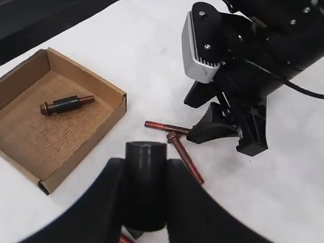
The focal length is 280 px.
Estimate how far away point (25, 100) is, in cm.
41.0
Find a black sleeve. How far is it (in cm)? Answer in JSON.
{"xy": [144, 195], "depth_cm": 10.3}
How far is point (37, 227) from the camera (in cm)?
30.8
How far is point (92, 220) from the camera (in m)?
0.072
